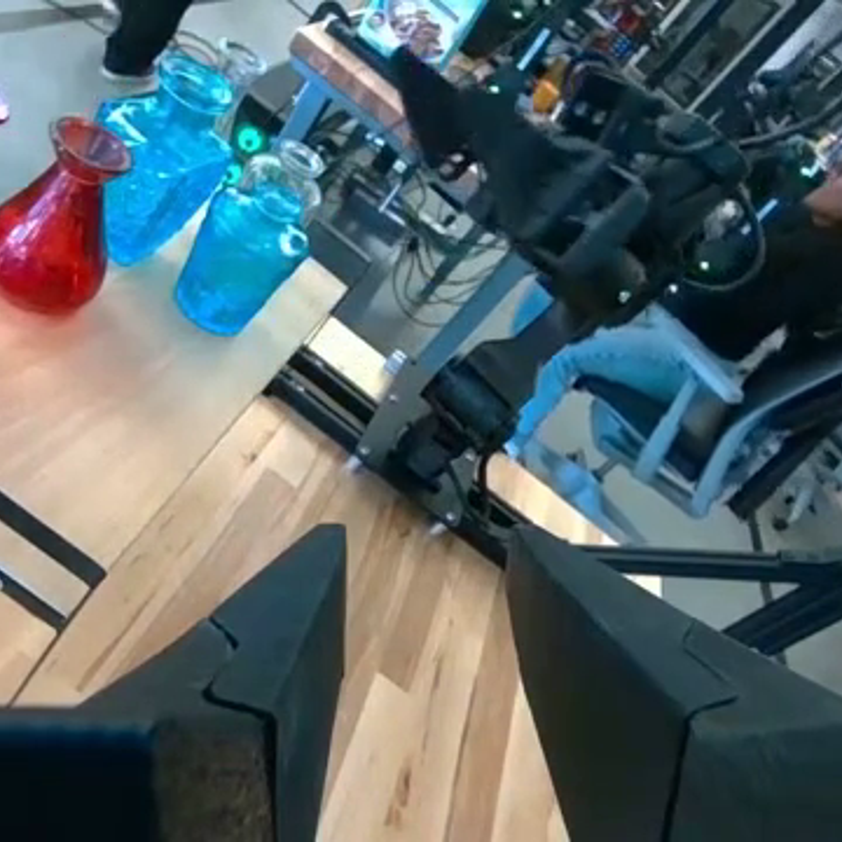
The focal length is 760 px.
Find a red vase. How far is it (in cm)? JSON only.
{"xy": [45, 230], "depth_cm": 40.6}
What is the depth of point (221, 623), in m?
0.07
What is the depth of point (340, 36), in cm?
170.5
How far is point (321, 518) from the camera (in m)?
0.68
